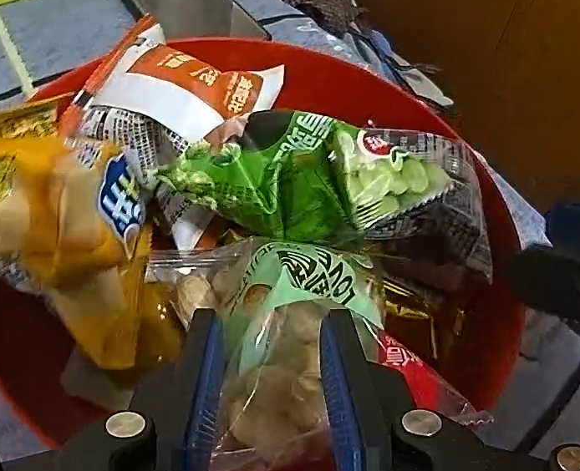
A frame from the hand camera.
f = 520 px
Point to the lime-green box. not in this picture
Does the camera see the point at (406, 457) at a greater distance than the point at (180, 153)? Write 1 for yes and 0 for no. 0
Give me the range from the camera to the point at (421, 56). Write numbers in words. one thousand forty-seven millimetres
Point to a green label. (280, 360)
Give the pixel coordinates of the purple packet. purple packet not visible
